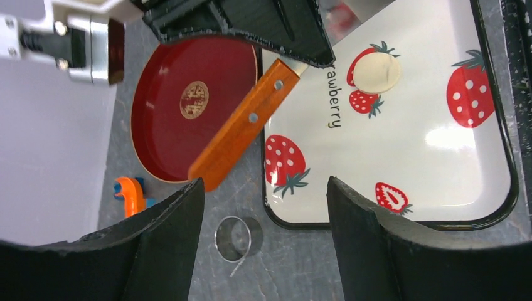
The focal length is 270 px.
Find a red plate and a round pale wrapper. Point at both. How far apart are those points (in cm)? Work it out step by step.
Red plate: at (198, 78), depth ~ 49.2 cm
Round pale wrapper: at (377, 68), depth ~ 33.0 cm
Offset in the image plane ~ 26.4 cm
Depth offset = 49.2 - 33.0 = 16.2 cm
Straight-line distance = sqrt(offset in the image plane**2 + depth offset**2) = sqrt(26.4**2 + 16.2**2) = 31.0 cm
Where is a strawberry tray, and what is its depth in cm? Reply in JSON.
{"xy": [411, 142], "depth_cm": 29.9}
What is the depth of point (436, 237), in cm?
7.4
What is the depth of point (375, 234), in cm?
8.4
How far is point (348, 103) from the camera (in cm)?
34.3
